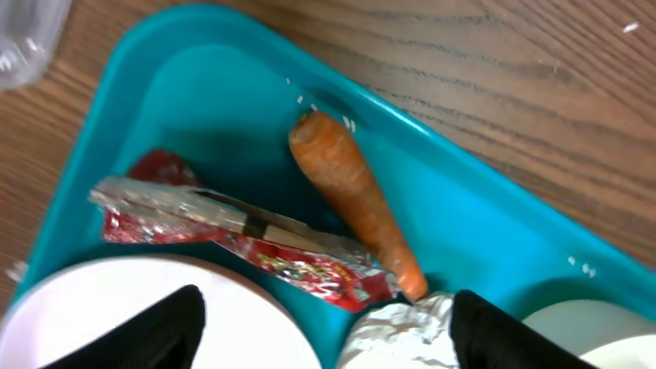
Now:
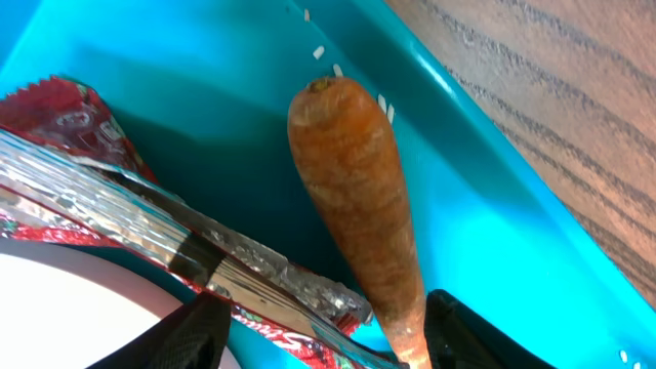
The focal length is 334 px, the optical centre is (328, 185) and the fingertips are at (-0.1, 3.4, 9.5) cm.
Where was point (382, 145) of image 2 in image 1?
[344, 144]
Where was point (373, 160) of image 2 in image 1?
[341, 153]
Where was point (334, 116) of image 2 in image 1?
[313, 133]
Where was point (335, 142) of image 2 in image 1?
[317, 148]
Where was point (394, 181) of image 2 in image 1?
[358, 164]
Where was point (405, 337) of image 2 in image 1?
[396, 267]
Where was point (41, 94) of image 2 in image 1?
[151, 159]
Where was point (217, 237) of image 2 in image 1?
[262, 215]
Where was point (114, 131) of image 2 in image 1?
[190, 173]
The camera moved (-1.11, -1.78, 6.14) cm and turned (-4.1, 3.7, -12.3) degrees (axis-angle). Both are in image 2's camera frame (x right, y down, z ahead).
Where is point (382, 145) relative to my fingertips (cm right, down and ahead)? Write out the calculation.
Same point in image 1: (344, 144)
Lens distortion: small
Corrected for the turn = (344, 144) rotated by (4.1, -3.7, 12.3) degrees = (334, 122)
Disparity in x = 334 − 382 = -48 px
Pixels from centre = 334 − 328 = 6 px
Depth = (focal length × move right − pixels from centre × move ahead) / disparity = (334 × (-1.11) − 6 × 6.14) / (-48) = (-370.74 − 36.84) / (-48) = -407.58 / (-48) = 8.5 cm
Right of the camera = (x − centre x) × depth / focal length = (382 − 328) × 8.5 / 334 = 1.4 cm
Down from the camera = (y − centre y) × depth / focal length = (145 − 185) × 8.5 / 334 = -1.0 cm
From the fingertips = (right, down, depth) − fingertips = (1.4, -1.0, 8.5) − (-0.1, 3.4, 9.5) = (1.5, -4.4, -1.0) cm
Is that point where the fingertips would close? no
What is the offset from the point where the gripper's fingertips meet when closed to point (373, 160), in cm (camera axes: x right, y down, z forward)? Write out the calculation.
Same point in image 1: (341, 153)
Lens distortion: small
Corrected for the turn = (341, 153) rotated by (4.1, -3.7, 12.3) degrees = (329, 130)
Disparity in x = 329 − 373 = -44 px
Pixels from centre = 329 − 328 = 1 px
Depth = (focal length × move right − pixels from centre × move ahead) / disparity = (334 × (-1.11) − 1 × 6.14) / (-44) = (-370.74 − 6.14) / (-44) = -376.88 / (-44) = 8.6 cm
Right of the camera = (x − centre x) × depth / focal length = (373 − 328) × 8.6 / 334 = 1.2 cm
Down from the camera = (y − centre y) × depth / focal length = (160 − 185) × 8.6 / 334 = -0.6 cm
From the fingertips = (right, down, depth) − fingertips = (1.2, -0.6, 8.6) − (-0.1, 3.4, 9.5) = (1.3, -4.0, -0.9) cm
Is that point where the fingertips would close? no
